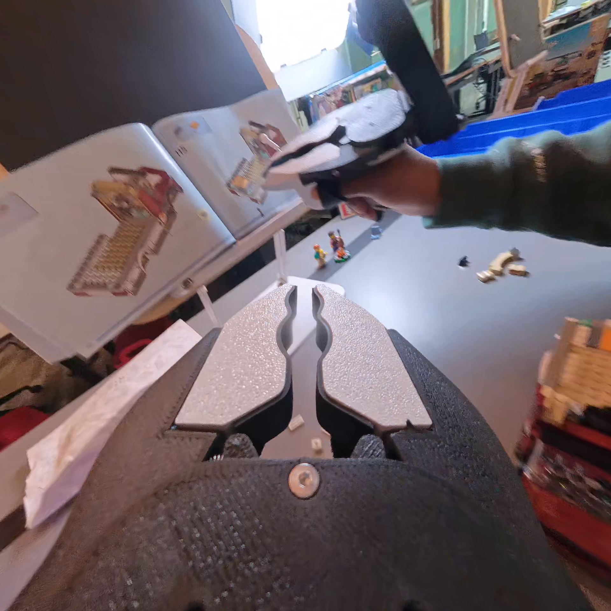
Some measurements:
Q1. Answer this for the image: point (384, 374) closer to the camera than point (507, 258)? Format: JSON
A1. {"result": true}

Q2. In three-dimensional space, how far apart are point (424, 203) and point (197, 367) (inches)? Format: JSON
A2. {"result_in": 10.3}

Q3. What distance is point (303, 12) from the camera at (inches)? Format: JSON
A3. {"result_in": 19.2}

Q4. Judging from the image, how far is point (384, 374) from point (507, 258) (inches)? Format: JSON
A4. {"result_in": 15.0}

Q5. Say which is more distant from the camera: point (424, 203) or point (197, 367). Format: JSON
A5. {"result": "point (424, 203)"}

Q6. What's the distance to point (182, 381) from the camera position (inches)? Format: JSON
A6. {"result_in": 2.9}

Q7. Please tell me the depth of point (563, 447) as seen from the camera. (Unit: inches) Format: JSON
A7. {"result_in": 6.1}

